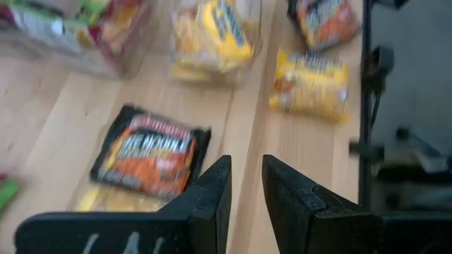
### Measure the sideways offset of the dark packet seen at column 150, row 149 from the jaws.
4.8 inches to the left

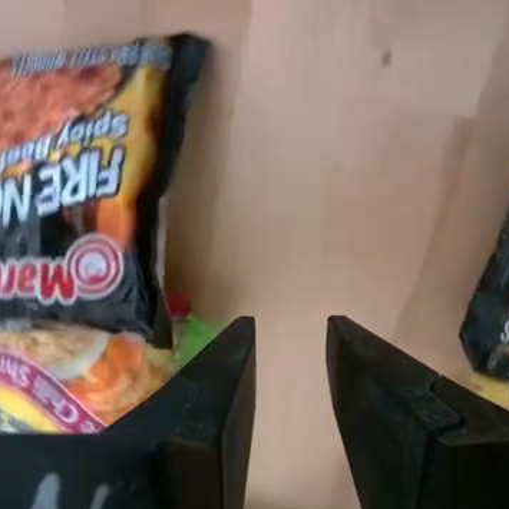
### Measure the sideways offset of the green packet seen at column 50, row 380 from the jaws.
3.9 inches to the left

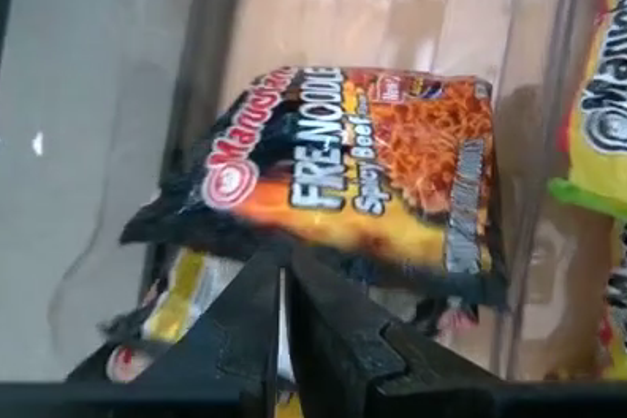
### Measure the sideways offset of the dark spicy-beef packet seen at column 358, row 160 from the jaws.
1.2 inches to the right

